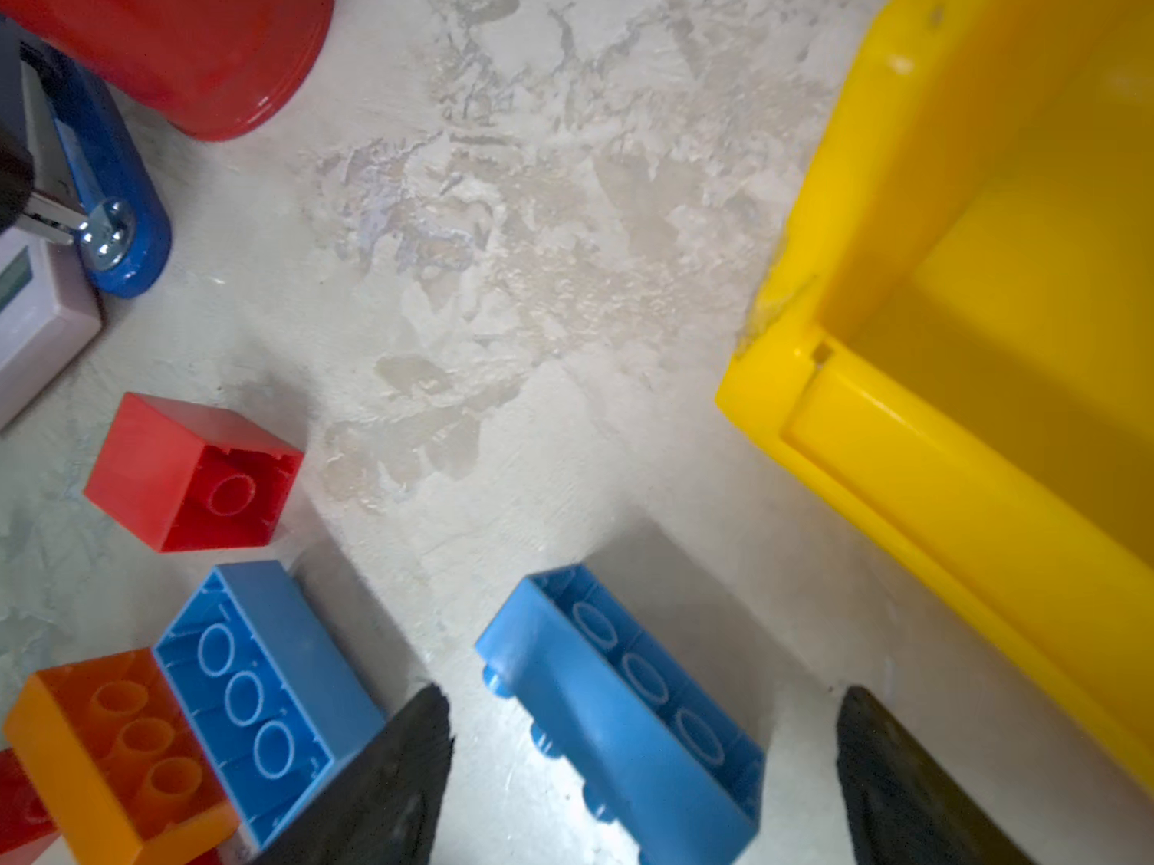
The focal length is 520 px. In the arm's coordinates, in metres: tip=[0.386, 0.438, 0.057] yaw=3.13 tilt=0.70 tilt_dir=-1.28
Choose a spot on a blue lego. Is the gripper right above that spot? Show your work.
Blue lego: at (669, 764)
Going straight down, the gripper lands at: (648, 726)
Gap right in the picture ≈ 0.003 m
Gap up in the picture ≈ -0.006 m
Picture right, in the arm's axes = (cos(yaw), sin(yaw)) = (cos(3.13), sin(3.13)) = (-1.000, 0.012)
Picture up, in the arm's axes = (-sin(yaw), cos(yaw)) = (-0.012, -1.000)
Move = gap right × picture right + gap up × picture up = 0.003 × (-1.000, 0.012) + (-0.006) × (-0.012, -1.000) = (-0.003, 0.006) m
Target = tip + move = (0.386, 0.438) + (-0.003, 0.006) = (0.383, 0.444) m
Length of the move = √((-0.003)² + 0.006²) = 0.007 m
Lined up (within 0.02 m)? 0.007 < 0.02, so yes
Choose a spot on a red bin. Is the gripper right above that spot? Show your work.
Red bin: at (208, 48)
Going straight down, the gripper lands at: (648, 726)
Gap right in the picture ≈ -0.158 m
Gap up in the picture ≈ 0.187 m
Picture right, in the arm's axes = (cos(yaw), sin(yaw)) = (cos(3.13), sin(3.13)) = (-1.000, 0.012)
Picture up, in the arm's axes = (-sin(yaw), cos(yaw)) = (-0.012, -1.000)
Move = gap right × picture right + gap up × picture up = -0.158 × (-1.000, 0.012) + 0.187 × (-0.012, -1.000) = (0.156, -0.189) m
Target = tip + move = (0.386, 0.438) + (0.156, -0.189) = (0.542, 0.249) m
Length of the move = √(0.156² + (-0.189)²) = 0.245 m
Lined up (within 0.02 m)? 0.245 ≥ 0.02, so no
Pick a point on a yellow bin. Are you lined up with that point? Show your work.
Yellow bin: at (1062, 358)
Going straight down, the gripper lands at: (648, 726)
Gap right in the picture ≈ 0.090 m
Gap up in the picture ≈ 0.071 m
Picture right, in the arm's axes = (cos(yaw), sin(yaw)) = (cos(3.13), sin(3.13)) = (-1.000, 0.012)
Picture up, in the arm's axes = (-sin(yaw), cos(yaw)) = (-0.012, -1.000)
Move = gap right × picture right + gap up × picture up = 0.090 × (-1.000, 0.012) + 0.071 × (-0.012, -1.000) = (-0.091, -0.070) m
Target = tip + move = (0.386, 0.438) + (-0.091, -0.070) = (0.295, 0.368) m
Length of the move = √((-0.091)² + (-0.070)²) = 0.115 m
Lined up (within 0.02 m)? 0.115 ≥ 0.02, so no
